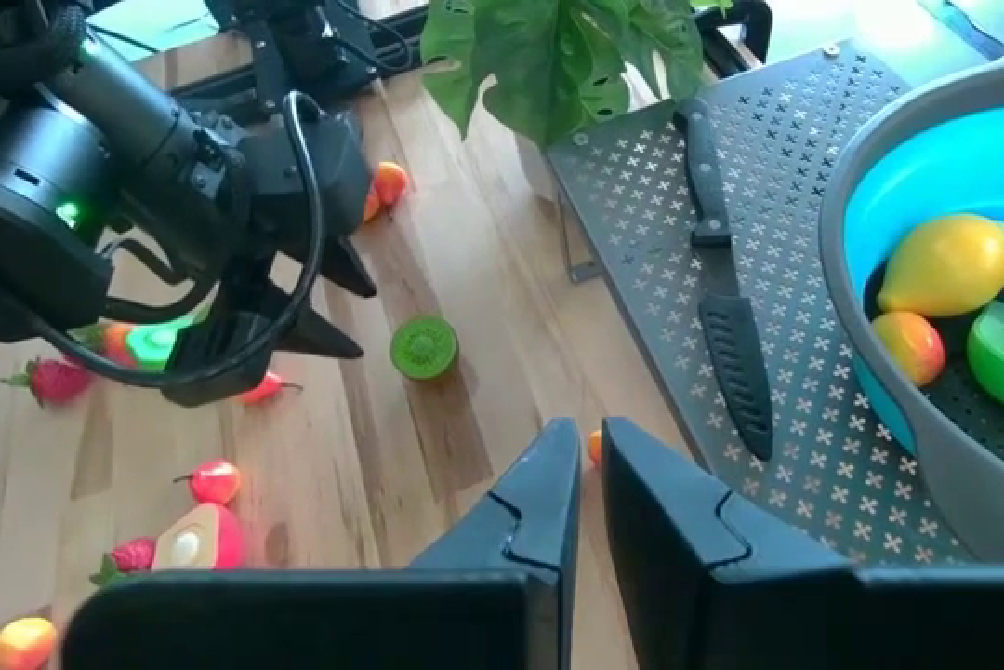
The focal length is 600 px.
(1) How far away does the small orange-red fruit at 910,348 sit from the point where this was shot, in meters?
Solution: approximately 0.241 meters
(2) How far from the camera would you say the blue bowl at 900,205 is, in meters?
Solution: approximately 0.259 meters
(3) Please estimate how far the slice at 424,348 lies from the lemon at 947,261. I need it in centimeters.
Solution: approximately 31.0 centimeters
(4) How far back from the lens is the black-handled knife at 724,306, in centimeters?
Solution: approximately 29.0 centimeters
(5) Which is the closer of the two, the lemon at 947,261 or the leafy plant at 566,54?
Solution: the lemon
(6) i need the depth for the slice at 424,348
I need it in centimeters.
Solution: approximately 42.6 centimeters
